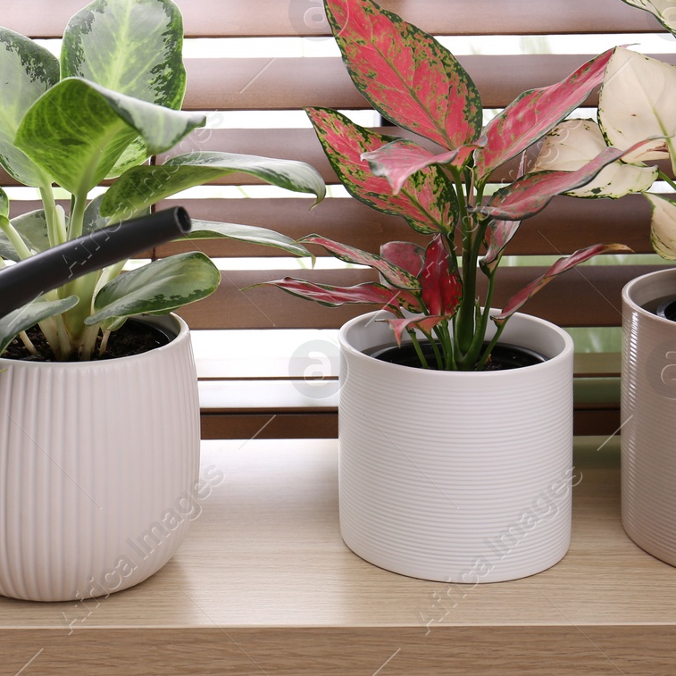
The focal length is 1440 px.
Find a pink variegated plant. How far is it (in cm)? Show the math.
Location: (440, 182)
Endpoints: (397, 16), (478, 368)
Span in the image = sqrt((478 - 397)**2 + (368 - 16)**2) = 361 px
Actual span ~ 19.4 cm
Depth = focal length * actual span / span in the image = 1440 * 19.4 / 361 = 77.4 cm
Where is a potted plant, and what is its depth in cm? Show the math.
Location: (90, 345)
Endpoints: (65, 597), (69, 23)
Span in the image = sqrt((69 - 65)**2 + (597 - 23)**2) = 574 px
Actual span ~ 30.8 cm
Depth = focal length * actual span / span in the image = 1440 * 30.8 / 574 = 77.3 cm
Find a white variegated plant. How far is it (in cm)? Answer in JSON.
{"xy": [51, 159], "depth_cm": 75.1}
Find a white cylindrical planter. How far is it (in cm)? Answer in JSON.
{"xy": [63, 468], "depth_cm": 75.0}
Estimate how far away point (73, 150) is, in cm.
74.3
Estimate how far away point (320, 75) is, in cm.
95.7
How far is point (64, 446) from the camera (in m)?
0.749
